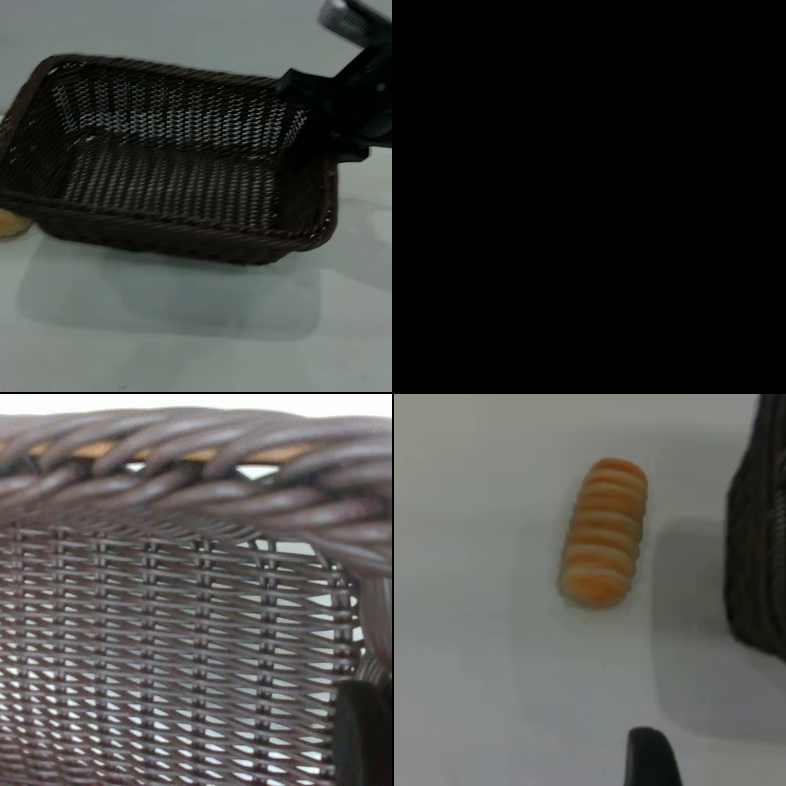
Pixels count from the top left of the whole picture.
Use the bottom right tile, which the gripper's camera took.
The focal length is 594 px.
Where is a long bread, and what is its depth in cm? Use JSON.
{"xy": [603, 532], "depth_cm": 51.3}
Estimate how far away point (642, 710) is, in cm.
49.1
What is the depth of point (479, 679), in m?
0.49
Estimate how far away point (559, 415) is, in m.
0.61
